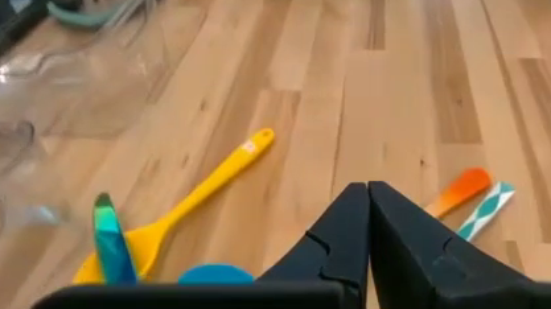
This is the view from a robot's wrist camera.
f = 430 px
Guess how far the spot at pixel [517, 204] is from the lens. 318 millimetres
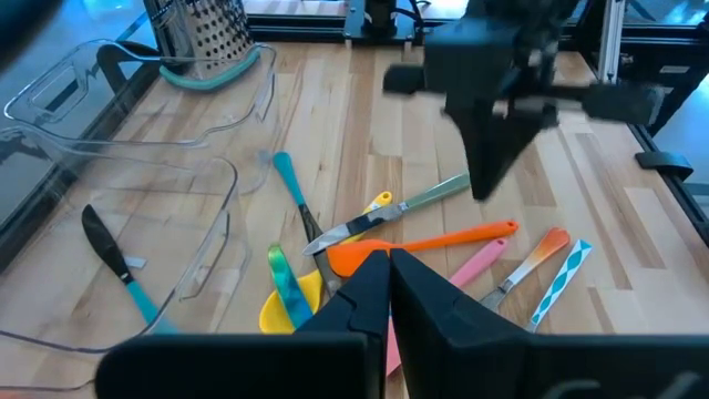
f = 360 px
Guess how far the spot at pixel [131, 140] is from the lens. 484 millimetres
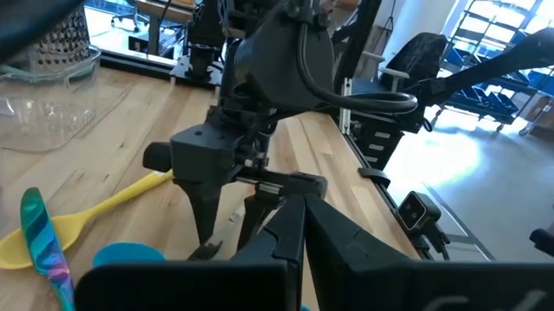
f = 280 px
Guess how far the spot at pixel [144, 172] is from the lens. 372 millimetres
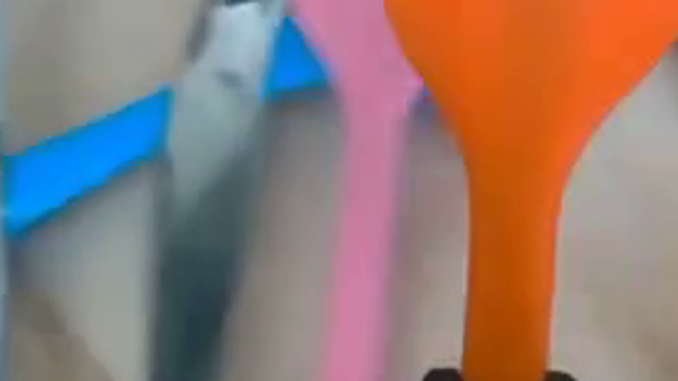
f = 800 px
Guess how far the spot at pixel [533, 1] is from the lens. 89 millimetres
